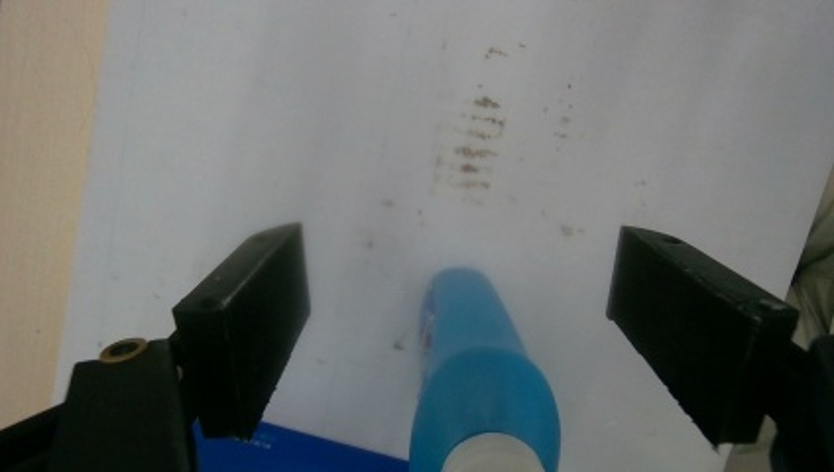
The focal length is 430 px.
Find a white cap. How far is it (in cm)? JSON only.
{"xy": [490, 453], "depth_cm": 12.2}
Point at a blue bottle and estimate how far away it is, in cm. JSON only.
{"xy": [484, 427], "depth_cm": 13.0}
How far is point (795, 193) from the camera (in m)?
0.286
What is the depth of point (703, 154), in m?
0.285
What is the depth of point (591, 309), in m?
0.299
